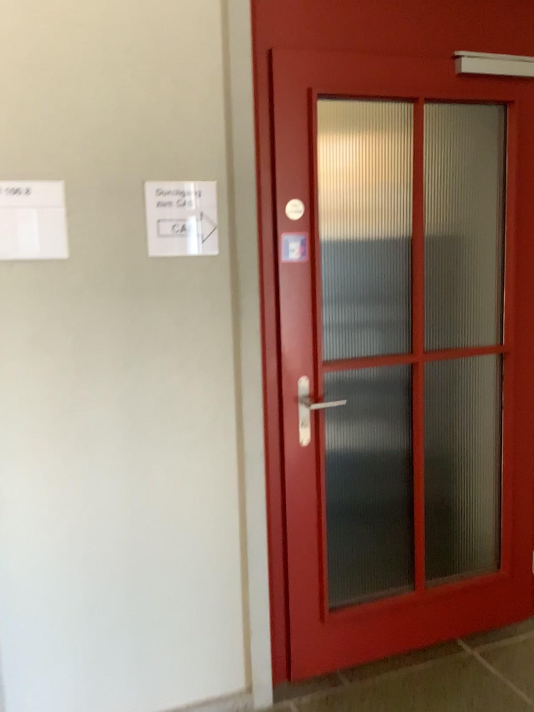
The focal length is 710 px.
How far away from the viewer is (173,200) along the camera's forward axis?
2052 millimetres

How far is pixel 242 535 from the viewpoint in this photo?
2297 millimetres

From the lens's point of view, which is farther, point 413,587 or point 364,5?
point 413,587

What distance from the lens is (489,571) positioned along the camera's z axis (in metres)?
2.82

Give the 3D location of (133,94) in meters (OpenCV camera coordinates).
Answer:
(-0.37, -0.74, 1.97)

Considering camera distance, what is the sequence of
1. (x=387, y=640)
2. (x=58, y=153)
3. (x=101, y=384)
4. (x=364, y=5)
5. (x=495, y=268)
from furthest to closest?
(x=495, y=268)
(x=387, y=640)
(x=364, y=5)
(x=101, y=384)
(x=58, y=153)

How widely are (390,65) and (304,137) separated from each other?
41 cm

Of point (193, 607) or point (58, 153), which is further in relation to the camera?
point (193, 607)

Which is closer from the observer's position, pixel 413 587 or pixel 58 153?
pixel 58 153

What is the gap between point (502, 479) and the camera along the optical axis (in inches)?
109

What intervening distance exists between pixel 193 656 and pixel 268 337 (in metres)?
1.05

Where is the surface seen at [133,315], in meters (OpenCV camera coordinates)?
(-0.39, -0.12, 2.07)

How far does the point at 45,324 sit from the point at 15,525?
579mm

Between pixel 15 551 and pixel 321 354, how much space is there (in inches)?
47.8

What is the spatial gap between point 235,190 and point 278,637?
1529mm

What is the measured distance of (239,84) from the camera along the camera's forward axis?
2037mm

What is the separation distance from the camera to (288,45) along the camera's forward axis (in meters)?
2.17

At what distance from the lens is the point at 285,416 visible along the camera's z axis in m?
2.36

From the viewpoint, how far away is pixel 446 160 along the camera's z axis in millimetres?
2835

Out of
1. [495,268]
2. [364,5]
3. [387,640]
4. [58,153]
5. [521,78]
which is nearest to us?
[58,153]

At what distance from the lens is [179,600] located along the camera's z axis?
2253 millimetres

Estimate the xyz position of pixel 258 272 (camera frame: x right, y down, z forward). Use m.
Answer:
(-0.03, -0.26, 2.21)

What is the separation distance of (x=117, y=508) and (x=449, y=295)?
163cm
